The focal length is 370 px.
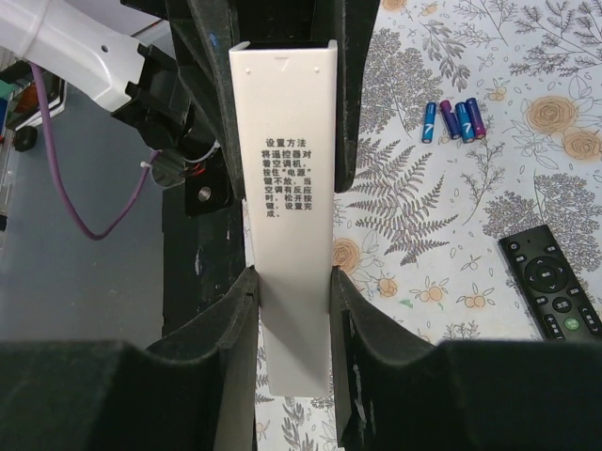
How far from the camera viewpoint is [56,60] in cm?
33.0

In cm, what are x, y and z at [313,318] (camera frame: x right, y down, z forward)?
(0.5, 3.4, 14.3)

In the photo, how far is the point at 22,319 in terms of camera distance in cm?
57.0

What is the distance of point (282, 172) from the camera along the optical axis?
0.369ft

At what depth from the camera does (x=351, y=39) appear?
123 millimetres

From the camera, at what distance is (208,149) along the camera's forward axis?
1.570ft

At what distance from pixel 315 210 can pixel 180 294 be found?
38.0 cm

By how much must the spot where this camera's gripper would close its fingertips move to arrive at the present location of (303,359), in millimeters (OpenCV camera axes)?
(2, 36, 6)

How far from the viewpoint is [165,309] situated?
457 millimetres

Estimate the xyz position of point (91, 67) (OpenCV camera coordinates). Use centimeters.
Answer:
(-19.4, -15.1, 33.9)

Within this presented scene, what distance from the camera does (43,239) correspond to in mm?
609

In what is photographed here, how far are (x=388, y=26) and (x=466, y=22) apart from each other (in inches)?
3.49

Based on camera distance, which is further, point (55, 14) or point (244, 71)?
point (55, 14)

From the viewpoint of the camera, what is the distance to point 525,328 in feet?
0.98

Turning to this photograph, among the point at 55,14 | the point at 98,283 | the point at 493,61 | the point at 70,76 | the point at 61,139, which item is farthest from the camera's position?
the point at 61,139

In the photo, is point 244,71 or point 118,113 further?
point 118,113

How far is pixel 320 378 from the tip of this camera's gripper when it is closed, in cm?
4.9

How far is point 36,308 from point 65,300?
0.07 metres

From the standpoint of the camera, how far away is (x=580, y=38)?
348 mm

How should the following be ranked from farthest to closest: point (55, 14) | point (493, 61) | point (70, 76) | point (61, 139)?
point (61, 139)
point (493, 61)
point (70, 76)
point (55, 14)

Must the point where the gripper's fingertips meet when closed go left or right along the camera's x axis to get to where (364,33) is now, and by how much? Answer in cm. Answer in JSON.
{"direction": "right", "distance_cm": 2.3}

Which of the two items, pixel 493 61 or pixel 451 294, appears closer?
pixel 451 294

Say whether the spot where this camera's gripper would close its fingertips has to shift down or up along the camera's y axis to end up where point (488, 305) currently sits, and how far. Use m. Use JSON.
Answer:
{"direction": "down", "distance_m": 0.046}

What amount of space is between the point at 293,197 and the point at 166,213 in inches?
16.94

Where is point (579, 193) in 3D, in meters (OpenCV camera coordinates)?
(0.237, -0.031, 0.311)

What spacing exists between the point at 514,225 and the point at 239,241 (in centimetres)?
28.9

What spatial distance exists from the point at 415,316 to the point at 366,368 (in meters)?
0.29
